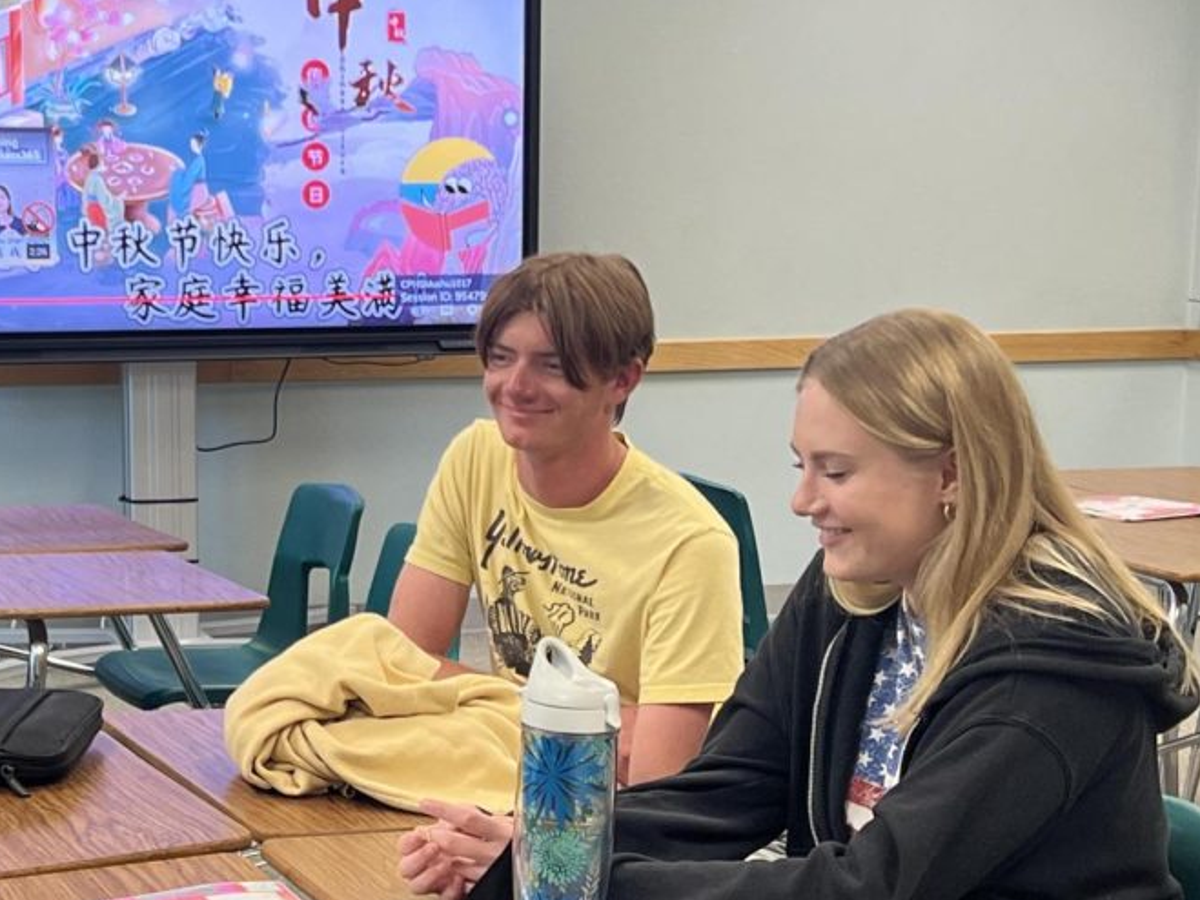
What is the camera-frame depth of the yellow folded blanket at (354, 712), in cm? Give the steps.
Edges: (223, 709), (520, 748)
True size across the line of sight ≈ 29.9 cm
Size in the image = √((520 − 223)² + (748 − 709)²) = 300 px
Focal length ≈ 2170 px
Distance from the camera = focal length × true size / size in the image = 2170 × 29.9 / 300 = 216.3 cm
